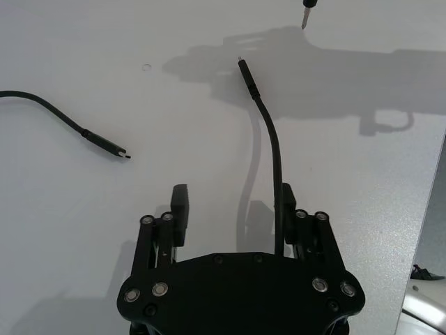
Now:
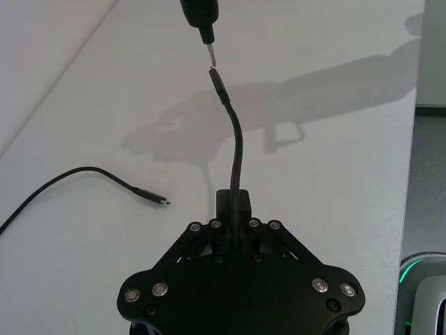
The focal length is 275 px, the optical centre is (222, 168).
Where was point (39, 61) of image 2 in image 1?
out of view
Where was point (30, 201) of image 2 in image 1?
out of view
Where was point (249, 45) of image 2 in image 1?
out of view
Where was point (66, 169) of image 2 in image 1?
out of view
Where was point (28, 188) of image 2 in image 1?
out of view
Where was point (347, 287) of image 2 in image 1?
on the gripper
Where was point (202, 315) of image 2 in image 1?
on the gripper
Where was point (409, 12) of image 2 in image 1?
out of view
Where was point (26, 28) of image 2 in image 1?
out of view
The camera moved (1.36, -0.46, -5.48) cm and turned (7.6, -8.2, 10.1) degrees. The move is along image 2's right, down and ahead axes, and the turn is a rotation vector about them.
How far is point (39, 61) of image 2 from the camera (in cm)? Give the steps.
Match in image 1: out of view, so can't triangulate
Depth by eye ≈ 45.4 cm
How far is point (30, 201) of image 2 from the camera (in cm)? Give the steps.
Match in image 1: out of view, so can't triangulate
Depth by eye ≈ 28.8 cm
